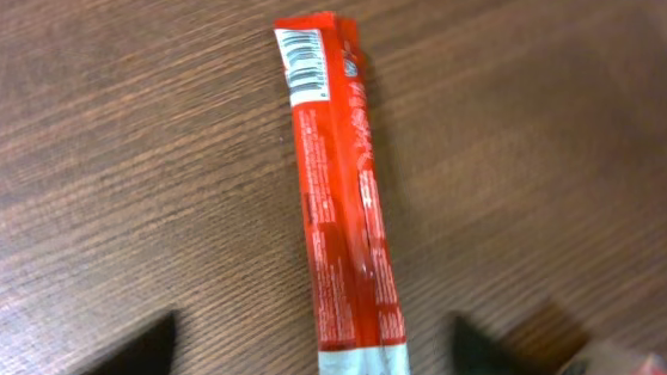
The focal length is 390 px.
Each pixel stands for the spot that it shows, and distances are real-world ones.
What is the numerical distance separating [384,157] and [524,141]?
59 millimetres

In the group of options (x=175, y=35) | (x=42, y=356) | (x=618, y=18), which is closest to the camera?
(x=42, y=356)

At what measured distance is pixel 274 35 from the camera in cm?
15.8

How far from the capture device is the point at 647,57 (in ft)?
0.58

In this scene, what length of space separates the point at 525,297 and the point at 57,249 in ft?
0.57

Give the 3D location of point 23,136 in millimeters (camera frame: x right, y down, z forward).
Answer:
(-117, -19, 140)

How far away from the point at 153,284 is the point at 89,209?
37 millimetres

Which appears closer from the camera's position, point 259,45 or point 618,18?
point 259,45

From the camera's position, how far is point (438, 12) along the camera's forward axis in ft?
0.55

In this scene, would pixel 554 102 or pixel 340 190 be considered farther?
pixel 554 102

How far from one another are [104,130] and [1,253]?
0.06 meters

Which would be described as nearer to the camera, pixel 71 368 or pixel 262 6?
pixel 71 368

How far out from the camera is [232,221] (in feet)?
0.47

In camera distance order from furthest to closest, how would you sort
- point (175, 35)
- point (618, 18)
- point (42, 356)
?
point (618, 18) > point (175, 35) > point (42, 356)

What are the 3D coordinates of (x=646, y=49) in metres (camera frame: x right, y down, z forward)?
(0.138, -0.061, 0.177)

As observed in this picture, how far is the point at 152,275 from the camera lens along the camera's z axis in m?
0.14

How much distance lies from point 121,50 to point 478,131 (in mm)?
148

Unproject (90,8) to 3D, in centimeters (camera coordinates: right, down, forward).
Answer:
(-9.9, -7.3, 15.2)

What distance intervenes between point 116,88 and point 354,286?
118 millimetres

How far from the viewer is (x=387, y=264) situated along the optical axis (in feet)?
0.42

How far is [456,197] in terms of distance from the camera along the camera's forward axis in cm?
15.4

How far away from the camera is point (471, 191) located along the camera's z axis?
0.15 meters

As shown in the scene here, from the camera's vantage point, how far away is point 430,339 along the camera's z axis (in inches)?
5.58
